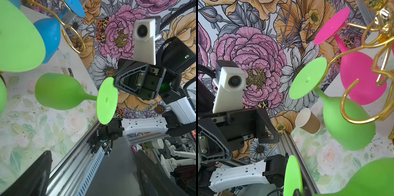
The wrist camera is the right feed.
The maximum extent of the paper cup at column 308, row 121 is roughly 10.8 centimeters.
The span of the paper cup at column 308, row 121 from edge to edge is 7.4 centimeters.
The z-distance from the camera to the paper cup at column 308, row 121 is 53.6 centimeters.
